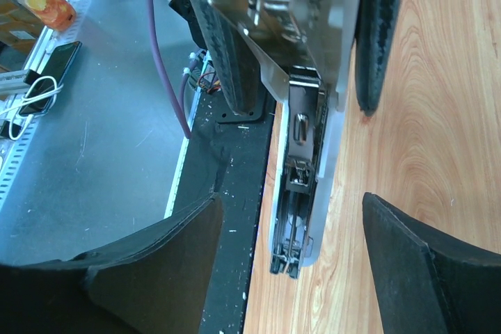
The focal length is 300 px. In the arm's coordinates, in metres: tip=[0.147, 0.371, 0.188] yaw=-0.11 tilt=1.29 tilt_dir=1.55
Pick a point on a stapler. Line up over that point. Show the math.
Stapler: pixel (279, 41)
Going straight down, the gripper lands at: (280, 201)
Error right in the image ≈ 0.026 m
Error up in the image ≈ 0.021 m
Image right, in the arm's axes = (cos(yaw), sin(yaw)) = (cos(-0.11), sin(-0.11)) = (0.994, -0.110)
Image up, in the arm's axes = (-sin(yaw), cos(yaw)) = (0.110, 0.994)
Move = error right × image right + error up × image up = 0.026 × (0.994, -0.110) + 0.021 × (0.110, 0.994) = (0.028, 0.018) m
Target = tip + move = (0.147, 0.371) + (0.028, 0.018) = (0.175, 0.389) m
Distance to move = √(0.028² + 0.018²) = 0.033 m
Lined up before moving (within 0.02 m)? 0.033 ≥ 0.02, so no
